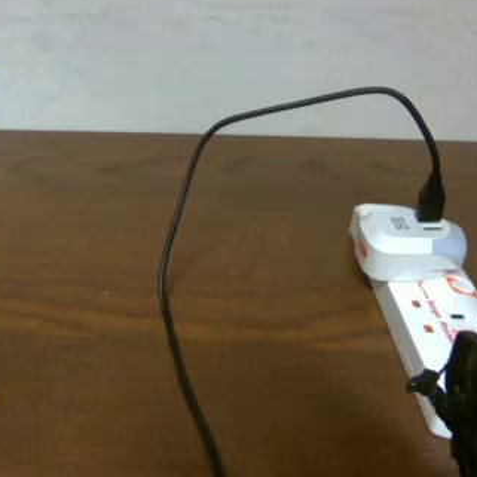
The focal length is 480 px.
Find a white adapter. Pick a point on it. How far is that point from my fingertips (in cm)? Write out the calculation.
Where the fingertips would meet: at (192, 384), depth ≈ 9.5 cm
White adapter: at (410, 251), depth ≈ 32.0 cm
Forward = object depth - fingertip depth = 32.0 - 9.5 = 22.5 cm
Right of the fingertips ≈ 14.5 cm
Down from the fingertips ≈ -0.5 cm
Distance = √(forward² + right² + down²) = √(22.5² + 14.5² + (-0.5)²) = 26.8 cm
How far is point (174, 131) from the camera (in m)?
0.628
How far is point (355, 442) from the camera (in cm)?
25.6
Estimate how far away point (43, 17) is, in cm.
56.4
